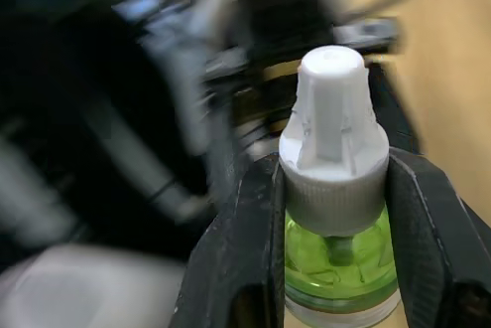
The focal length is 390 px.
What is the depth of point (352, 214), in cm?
8.5
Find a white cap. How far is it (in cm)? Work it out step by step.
Pixel: (333, 142)
Opposite edges: (333, 46), (333, 235)
Apparent size = 235 - 46 = 189 px
True size ≈ 4.1 cm
Depth = focal length × true size / apparent size = 390 × 4.1 / 189 = 8.5 cm
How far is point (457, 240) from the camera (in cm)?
6.1
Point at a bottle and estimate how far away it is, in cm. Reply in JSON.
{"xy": [342, 287], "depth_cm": 9.4}
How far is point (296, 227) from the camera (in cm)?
9.3
